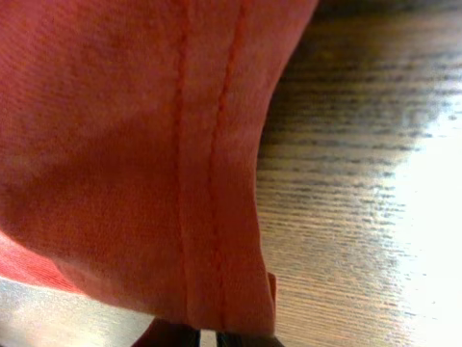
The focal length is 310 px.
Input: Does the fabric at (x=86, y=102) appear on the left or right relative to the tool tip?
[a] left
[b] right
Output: a
